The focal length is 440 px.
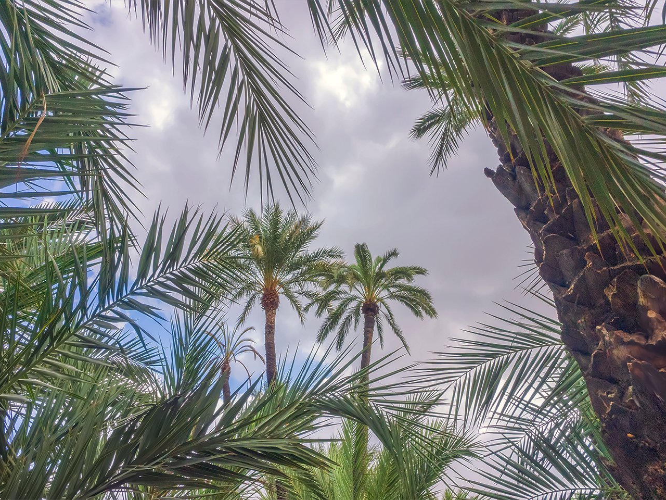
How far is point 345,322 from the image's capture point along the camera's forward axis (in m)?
16.8

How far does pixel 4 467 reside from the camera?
4.67 ft

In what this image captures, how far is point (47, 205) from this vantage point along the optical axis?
2828mm

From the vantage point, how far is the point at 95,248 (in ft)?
7.58

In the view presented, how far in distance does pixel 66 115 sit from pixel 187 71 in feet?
1.38

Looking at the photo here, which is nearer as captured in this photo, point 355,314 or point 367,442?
point 367,442

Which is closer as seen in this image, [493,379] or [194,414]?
[194,414]

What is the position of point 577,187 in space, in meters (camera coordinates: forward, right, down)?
(0.89, 0.49, -0.12)

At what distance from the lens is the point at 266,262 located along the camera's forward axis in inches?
555

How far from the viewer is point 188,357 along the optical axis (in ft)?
7.97

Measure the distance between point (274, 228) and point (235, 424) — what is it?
12174 mm

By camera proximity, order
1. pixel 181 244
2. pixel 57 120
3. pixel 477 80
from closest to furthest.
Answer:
pixel 477 80, pixel 57 120, pixel 181 244

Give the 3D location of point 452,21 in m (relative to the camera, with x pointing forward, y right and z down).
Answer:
(0.83, 0.22, -0.43)

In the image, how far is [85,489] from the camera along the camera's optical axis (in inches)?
51.6

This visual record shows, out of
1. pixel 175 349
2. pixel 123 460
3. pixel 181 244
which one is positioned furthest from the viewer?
pixel 175 349

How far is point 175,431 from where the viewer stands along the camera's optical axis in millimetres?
1507

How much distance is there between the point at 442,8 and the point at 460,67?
13 cm

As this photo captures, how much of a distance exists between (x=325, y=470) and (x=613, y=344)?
3.86 feet

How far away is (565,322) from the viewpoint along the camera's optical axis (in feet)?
5.33

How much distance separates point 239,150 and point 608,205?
1.15 metres

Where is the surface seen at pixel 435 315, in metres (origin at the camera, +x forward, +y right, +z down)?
(16.54, 3.82, 2.46)

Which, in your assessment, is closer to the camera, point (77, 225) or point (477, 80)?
point (477, 80)

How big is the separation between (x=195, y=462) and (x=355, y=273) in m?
14.6
